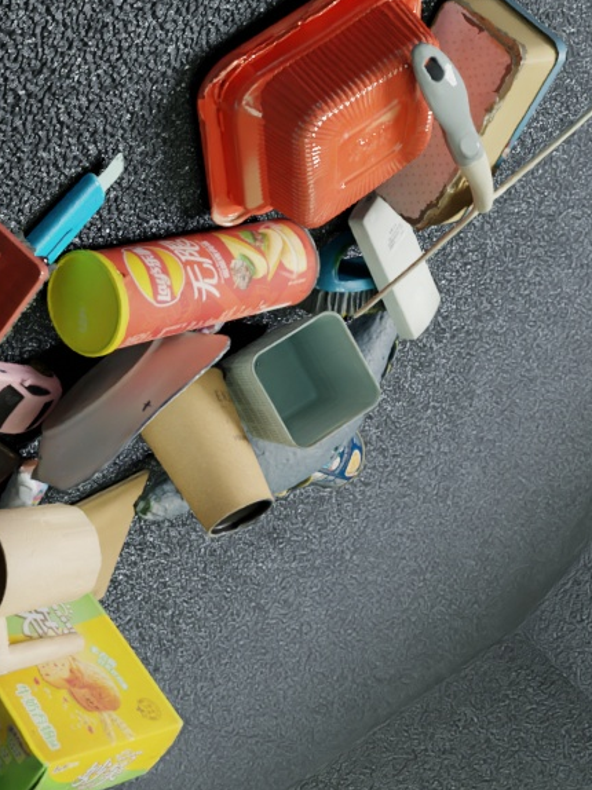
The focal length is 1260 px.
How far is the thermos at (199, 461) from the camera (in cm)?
104.0
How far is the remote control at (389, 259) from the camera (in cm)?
106.7
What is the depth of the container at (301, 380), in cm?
106.6
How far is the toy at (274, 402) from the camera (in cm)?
117.5
